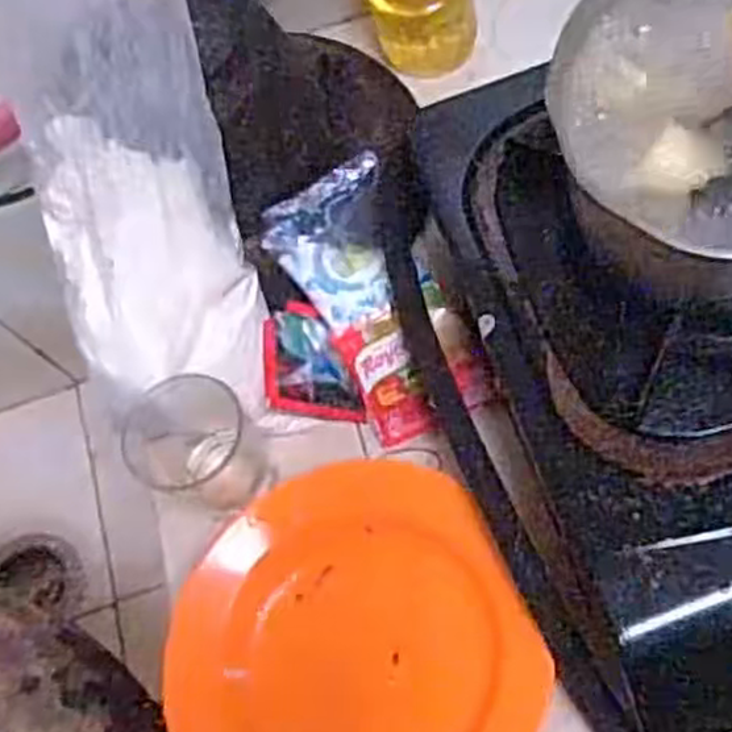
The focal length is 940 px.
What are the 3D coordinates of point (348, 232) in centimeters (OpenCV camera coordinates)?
(-0.9, -8.6, 60.7)

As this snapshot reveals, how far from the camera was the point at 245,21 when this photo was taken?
602 mm

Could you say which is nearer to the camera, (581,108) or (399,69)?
(581,108)

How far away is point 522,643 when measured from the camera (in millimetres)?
515

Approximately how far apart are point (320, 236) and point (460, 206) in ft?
0.35

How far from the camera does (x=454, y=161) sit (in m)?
0.54

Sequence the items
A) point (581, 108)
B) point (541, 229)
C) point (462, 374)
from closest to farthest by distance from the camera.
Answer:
point (581, 108) < point (541, 229) < point (462, 374)

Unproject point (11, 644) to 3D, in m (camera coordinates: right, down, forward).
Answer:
(-0.192, 0.153, 0.549)

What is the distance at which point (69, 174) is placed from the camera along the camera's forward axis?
1.740ft

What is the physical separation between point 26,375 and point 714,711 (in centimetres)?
83.3

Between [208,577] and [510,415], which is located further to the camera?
[208,577]

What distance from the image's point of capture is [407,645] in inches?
21.50

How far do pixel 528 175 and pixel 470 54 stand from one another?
23.4cm

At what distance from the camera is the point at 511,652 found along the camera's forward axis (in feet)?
1.70

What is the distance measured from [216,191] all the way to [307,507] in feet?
0.64

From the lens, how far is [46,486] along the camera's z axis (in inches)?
37.08

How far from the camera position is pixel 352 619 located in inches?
21.97

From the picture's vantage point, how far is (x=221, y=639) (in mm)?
553

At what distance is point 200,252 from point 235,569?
0.19m

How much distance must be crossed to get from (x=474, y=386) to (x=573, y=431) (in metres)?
0.08

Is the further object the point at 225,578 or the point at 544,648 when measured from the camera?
the point at 225,578

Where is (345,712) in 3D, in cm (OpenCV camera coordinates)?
(-0.9, 19.4, 53.5)

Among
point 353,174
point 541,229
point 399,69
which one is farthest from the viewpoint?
point 399,69
